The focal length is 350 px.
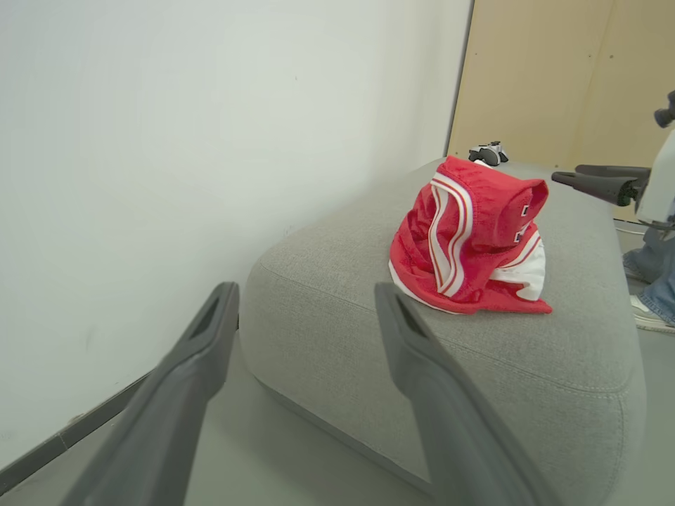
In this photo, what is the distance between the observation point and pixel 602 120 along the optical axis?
5.702 feet

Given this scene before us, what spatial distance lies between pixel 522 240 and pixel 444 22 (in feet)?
5.200

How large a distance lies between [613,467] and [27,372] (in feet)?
2.712

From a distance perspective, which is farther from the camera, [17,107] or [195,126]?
[195,126]

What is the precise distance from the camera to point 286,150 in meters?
0.911

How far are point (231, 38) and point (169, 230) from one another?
1.354ft

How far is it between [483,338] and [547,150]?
1.887 meters

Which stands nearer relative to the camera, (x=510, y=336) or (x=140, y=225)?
(x=510, y=336)

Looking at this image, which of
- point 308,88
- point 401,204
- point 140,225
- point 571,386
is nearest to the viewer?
point 571,386

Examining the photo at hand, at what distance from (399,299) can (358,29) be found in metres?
1.168

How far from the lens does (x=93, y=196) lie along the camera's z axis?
0.536 metres

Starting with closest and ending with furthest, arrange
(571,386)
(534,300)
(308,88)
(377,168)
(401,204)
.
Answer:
(571,386) → (534,300) → (401,204) → (308,88) → (377,168)

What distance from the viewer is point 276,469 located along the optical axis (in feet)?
1.982

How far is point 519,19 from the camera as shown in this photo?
170.5 centimetres

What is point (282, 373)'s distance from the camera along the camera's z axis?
1.932ft

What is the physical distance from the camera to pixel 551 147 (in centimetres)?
188.6

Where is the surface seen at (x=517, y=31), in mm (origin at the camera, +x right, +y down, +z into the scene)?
(919, -1130, 1732)

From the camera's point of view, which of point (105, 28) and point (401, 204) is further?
point (401, 204)

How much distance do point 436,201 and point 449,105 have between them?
1820 millimetres

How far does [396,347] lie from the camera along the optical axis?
84 mm

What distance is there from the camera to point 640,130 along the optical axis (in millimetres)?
1687

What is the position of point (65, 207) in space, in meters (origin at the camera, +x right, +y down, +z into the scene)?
(-0.430, -0.072, 0.504)

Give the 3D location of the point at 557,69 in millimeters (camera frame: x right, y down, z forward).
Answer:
(1109, -928, 1727)
